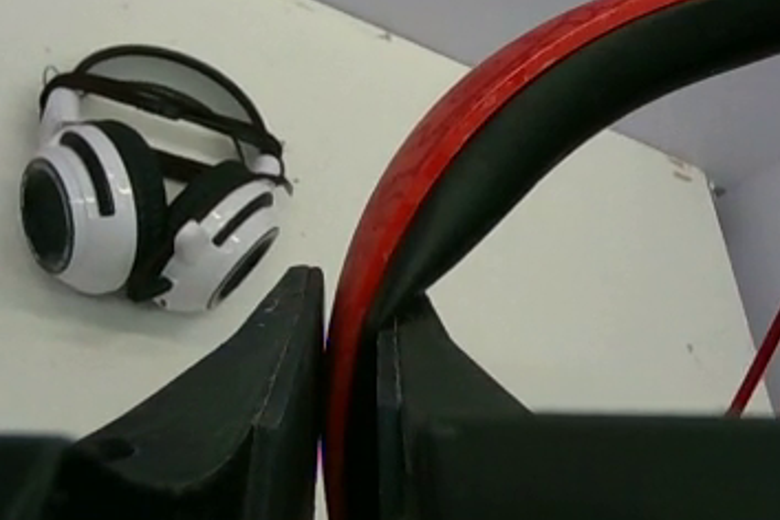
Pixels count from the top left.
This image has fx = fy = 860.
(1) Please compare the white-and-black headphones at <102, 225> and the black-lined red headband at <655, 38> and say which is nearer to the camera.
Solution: the black-lined red headband
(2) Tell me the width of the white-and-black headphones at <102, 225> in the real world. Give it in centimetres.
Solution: 14 cm
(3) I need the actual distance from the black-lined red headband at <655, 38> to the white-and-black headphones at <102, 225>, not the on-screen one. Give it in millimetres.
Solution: 390 mm
